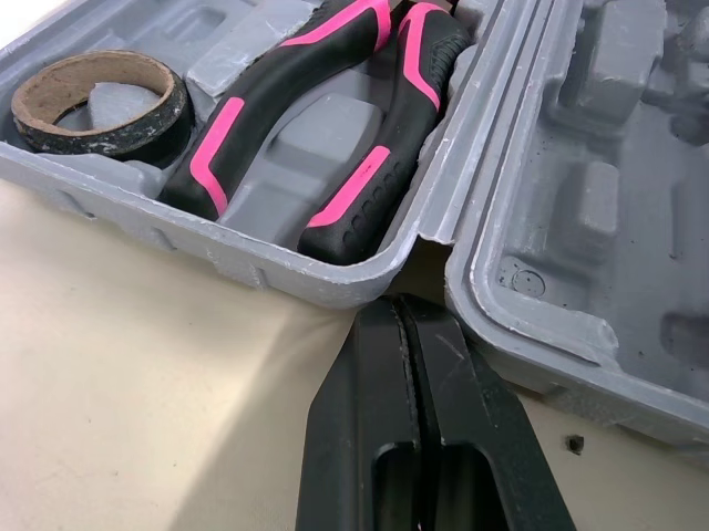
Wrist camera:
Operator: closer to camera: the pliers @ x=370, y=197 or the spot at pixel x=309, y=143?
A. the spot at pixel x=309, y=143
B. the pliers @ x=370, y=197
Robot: B.
